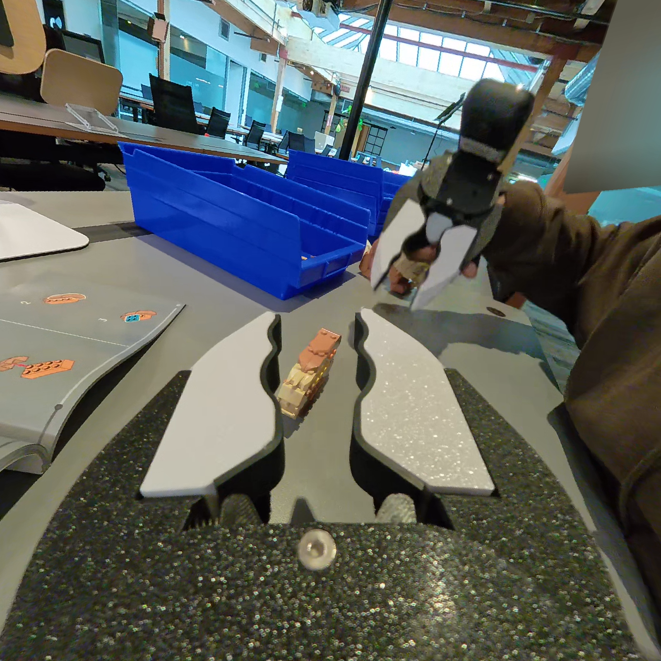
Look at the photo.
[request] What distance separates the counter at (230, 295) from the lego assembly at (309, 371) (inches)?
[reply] 7.3 inches
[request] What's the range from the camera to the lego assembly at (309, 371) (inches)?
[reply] 8.3 inches
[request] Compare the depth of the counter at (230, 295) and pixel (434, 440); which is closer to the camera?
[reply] Pixel (434, 440)
